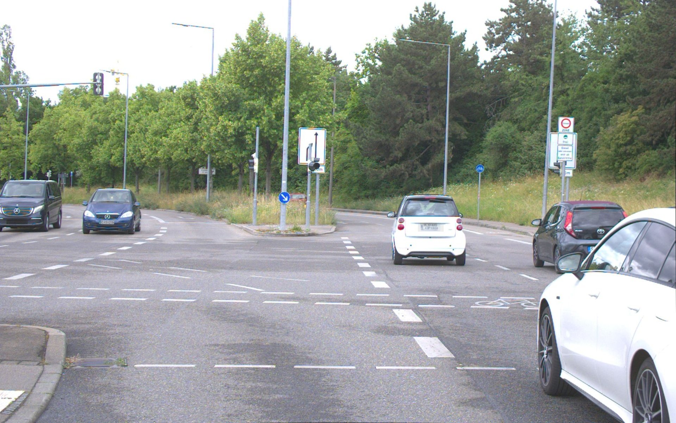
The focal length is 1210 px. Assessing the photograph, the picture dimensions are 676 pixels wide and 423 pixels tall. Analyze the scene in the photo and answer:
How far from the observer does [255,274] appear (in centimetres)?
2230

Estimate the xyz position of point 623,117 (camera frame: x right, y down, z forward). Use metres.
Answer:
(18.42, -5.71, 77.43)

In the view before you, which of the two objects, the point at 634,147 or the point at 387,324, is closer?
the point at 387,324

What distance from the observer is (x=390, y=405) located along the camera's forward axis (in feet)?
28.4

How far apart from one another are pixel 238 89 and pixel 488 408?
176 feet

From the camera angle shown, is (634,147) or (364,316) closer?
(364,316)

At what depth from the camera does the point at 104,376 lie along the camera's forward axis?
32.2ft

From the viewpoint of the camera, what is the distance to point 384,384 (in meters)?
9.50

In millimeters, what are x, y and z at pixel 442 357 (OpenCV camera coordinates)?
(983, 1370, 11077)

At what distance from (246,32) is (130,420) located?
5597 cm

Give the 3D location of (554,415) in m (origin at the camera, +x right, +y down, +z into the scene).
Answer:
(1.51, 1.42, 8.30)

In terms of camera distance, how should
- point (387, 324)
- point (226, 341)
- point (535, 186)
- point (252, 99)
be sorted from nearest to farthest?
point (226, 341), point (387, 324), point (252, 99), point (535, 186)

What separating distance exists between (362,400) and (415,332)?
420 centimetres

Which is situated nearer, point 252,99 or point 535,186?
point 252,99

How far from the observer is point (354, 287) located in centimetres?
1930

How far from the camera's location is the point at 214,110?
69.5 m

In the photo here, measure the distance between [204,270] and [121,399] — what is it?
14.5 m

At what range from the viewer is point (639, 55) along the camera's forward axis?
7547 cm

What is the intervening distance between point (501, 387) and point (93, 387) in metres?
3.17

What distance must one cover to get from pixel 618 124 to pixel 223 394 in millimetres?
70936

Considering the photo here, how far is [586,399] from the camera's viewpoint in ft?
26.8

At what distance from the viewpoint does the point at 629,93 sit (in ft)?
248

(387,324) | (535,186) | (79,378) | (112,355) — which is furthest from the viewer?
(535,186)
